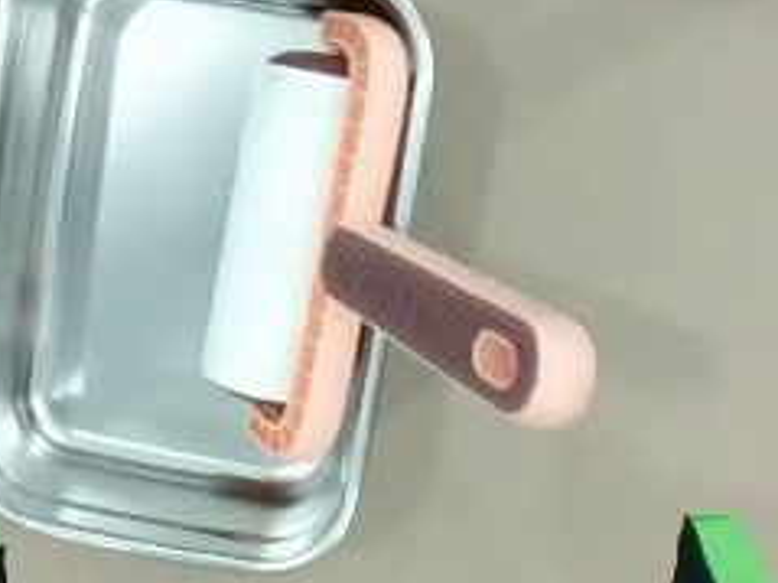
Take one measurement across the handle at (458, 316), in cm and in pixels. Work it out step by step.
Actual span ~ 2.3 cm
Edges: (434, 366), (479, 276)
Span in the image = sqrt((479 - 434)**2 + (366 - 276)**2) = 101 px
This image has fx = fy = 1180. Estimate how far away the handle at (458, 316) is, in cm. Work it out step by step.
Depth = focal length * actual span / span in the image = 1180 * 2.3 / 101 = 26.9 cm
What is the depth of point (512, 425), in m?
0.400
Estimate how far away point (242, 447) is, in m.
0.400
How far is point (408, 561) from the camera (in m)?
0.409
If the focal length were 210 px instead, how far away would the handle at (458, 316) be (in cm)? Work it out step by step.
Depth = focal length * actual span / span in the image = 210 * 2.3 / 101 = 4.8 cm
